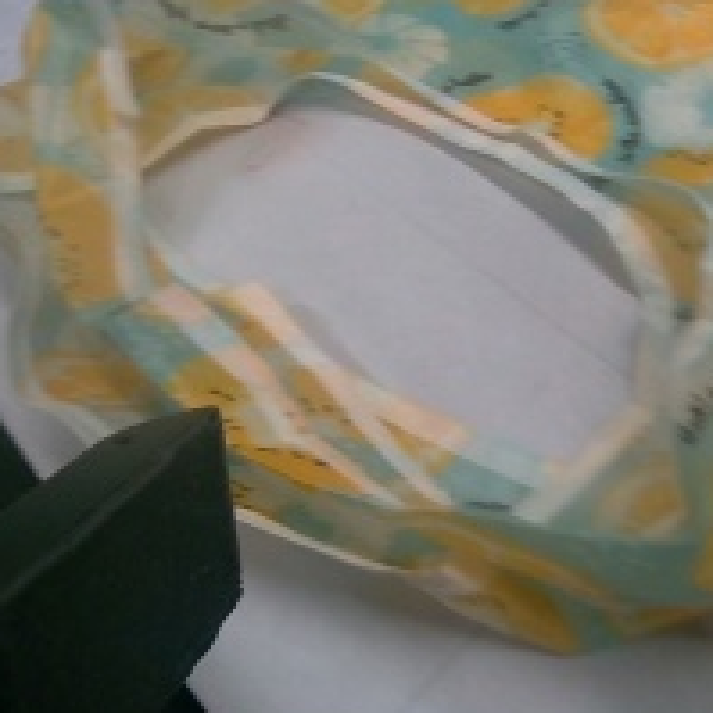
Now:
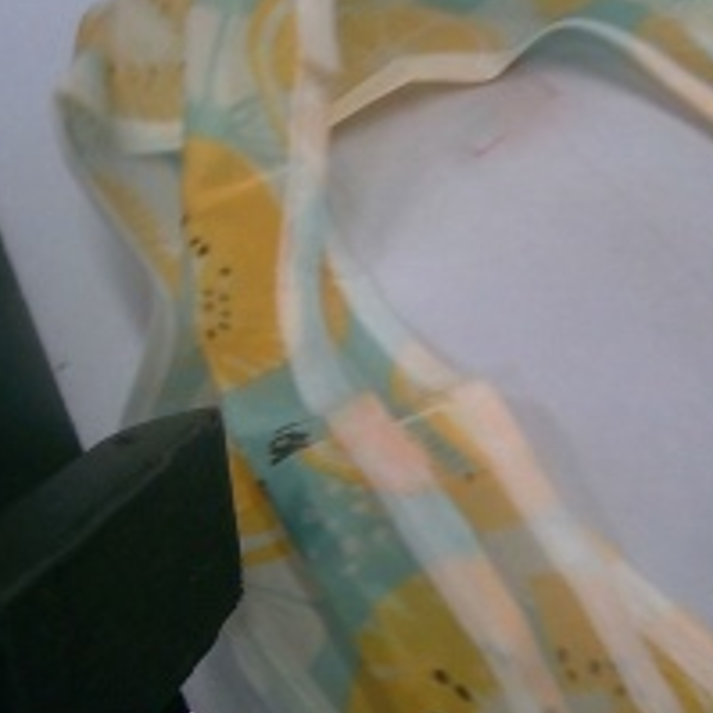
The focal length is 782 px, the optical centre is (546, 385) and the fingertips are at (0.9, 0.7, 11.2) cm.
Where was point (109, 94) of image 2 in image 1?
out of view
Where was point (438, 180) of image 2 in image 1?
[227, 190]
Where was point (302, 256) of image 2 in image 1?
[130, 238]
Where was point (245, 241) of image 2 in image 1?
[85, 228]
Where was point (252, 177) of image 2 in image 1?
[85, 188]
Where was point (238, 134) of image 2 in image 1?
[72, 161]
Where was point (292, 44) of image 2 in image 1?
[103, 102]
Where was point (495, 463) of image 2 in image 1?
[262, 319]
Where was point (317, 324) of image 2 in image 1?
[142, 274]
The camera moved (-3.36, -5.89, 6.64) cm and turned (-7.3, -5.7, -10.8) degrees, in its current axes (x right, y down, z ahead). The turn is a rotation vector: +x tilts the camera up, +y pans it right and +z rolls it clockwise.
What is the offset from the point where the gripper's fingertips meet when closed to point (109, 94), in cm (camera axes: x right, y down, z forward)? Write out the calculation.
In image 1: out of view, so can't triangulate
Depth ~ 14.0 cm
Right of the camera = (x - centre x) * depth / focal length = (109 - 546) * 14.0 / 782 = -7.8 cm
Down from the camera = (y - centre y) * depth / focal length = (94 - 385) * 14.0 / 782 = -5.2 cm
From the fingertips = (right, down, depth) - fingertips = (-7.8, -5.2, 14.0) - (0.9, 0.7, 11.2) = (-8.7, -5.9, 2.8) cm
If I closed now, would that point be between the fingertips? no
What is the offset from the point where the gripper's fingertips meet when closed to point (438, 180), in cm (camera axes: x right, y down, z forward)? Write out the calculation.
In image 1: (227, 190)
Lens distortion: small
Corrected for the turn = (227, 190) rotated by (7.3, 5.7, 10.8) degrees = (353, 38)
Disparity in y = 38 - 180 = -142 px
Pixels from centre = 38 - 385 = -347 px
Depth = (focal length * move down - pixels from centre * move ahead) / disparity = (782 * (-5.89) - (-347) * 6.64) / (-142) = (-4605.98 - (-2304.08)) / (-142) = -2301.9 / (-142) = 16.2 cm
Right of the camera = (x - centre x) * depth / focal length = (438 - 546) * 16.2 / 782 = -2.2 cm
Down from the camera = (y - centre y) * depth / focal length = (180 - 385) * 16.2 / 782 = -4.2 cm
From the fingertips = (right, down, depth) - fingertips = (-2.2, -4.2, 16.2) - (0.9, 0.7, 11.2) = (-3.1, -4.9, 5.0) cm
If I closed now, would that point be between the fingertips? no
